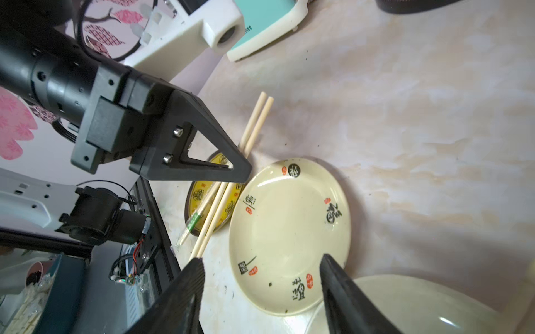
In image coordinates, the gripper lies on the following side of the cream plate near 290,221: left.
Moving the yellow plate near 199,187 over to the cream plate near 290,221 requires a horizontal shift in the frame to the right.
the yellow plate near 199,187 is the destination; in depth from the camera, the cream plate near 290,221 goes farther
